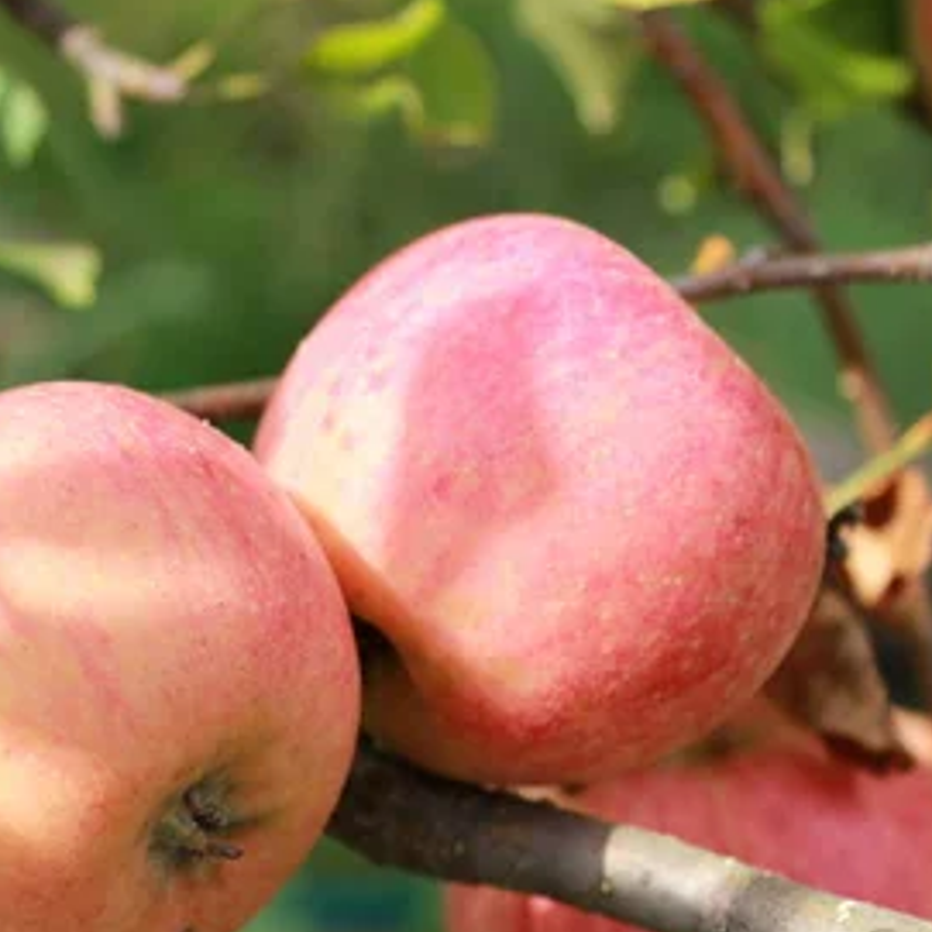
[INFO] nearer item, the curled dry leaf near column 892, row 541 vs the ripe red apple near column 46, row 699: the ripe red apple
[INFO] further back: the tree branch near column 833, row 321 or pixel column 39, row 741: the tree branch near column 833, row 321
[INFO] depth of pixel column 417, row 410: 342 mm
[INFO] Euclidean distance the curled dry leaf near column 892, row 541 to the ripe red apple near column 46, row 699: 127 mm
